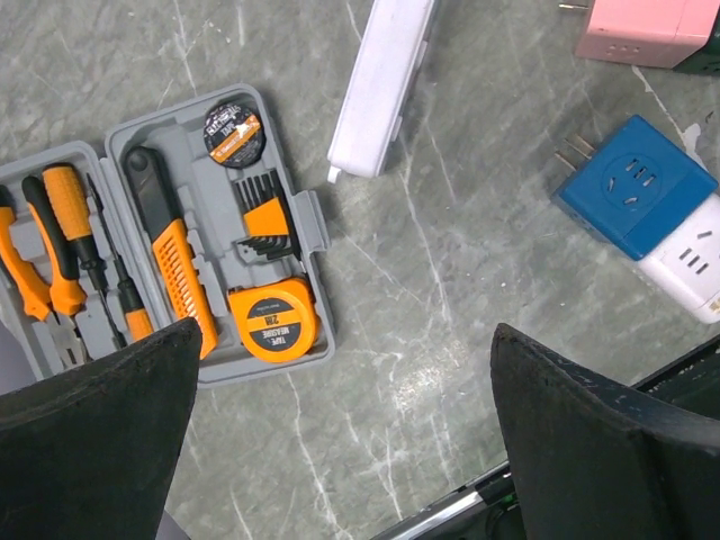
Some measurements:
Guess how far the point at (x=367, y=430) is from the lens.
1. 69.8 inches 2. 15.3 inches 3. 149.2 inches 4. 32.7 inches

2

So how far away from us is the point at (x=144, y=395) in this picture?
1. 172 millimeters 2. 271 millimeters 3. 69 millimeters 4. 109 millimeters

4

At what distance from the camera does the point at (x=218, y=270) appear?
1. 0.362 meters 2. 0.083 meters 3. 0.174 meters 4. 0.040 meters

1

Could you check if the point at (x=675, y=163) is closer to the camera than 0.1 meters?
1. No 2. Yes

1

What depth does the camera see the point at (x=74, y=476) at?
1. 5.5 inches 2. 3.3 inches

2

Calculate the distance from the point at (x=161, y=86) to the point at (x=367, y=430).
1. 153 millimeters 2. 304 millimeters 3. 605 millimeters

2

